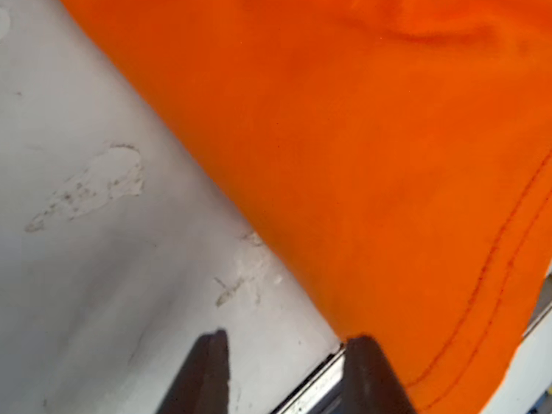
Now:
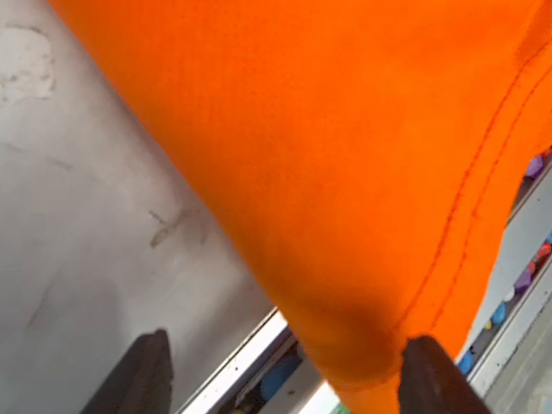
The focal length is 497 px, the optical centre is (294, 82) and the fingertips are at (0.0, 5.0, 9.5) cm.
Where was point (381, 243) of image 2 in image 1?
[415, 291]
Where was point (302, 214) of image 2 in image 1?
[346, 269]
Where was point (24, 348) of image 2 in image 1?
[126, 377]
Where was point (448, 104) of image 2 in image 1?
[482, 168]
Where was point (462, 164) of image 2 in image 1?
[498, 220]
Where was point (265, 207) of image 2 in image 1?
[317, 264]
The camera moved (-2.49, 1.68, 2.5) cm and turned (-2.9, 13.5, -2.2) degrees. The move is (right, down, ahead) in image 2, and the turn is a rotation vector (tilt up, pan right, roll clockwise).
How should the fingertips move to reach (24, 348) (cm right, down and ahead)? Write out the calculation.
In image 1: (126, 377)
Lens distortion: small
Without the rotation = (126, 377) rotated by (2.9, -13.5, 2.2) degrees = (-23, 367)
Shift in x = -23 - 24 = -47 px
Pixels from centre = -23 - 294 = -317 px
Depth = (focal length * move right - pixels from centre * move ahead) / shift = (497 * (-2.49) - (-317) * 2.5) / (-47) = (-1237.53 - (-792.5)) / (-47) = -445.03 / (-47) = 9.5 cm
Right of the camera ≈ -5.2 cm
Down from the camera ≈ 4.8 cm
From the fingertips = (right, down, depth) - fingertips = (-5.2, 4.8, 9.5) - (0.0, 5.0, 9.5) = (-5.2, -0.2, 0.0) cm
Between the fingers? no
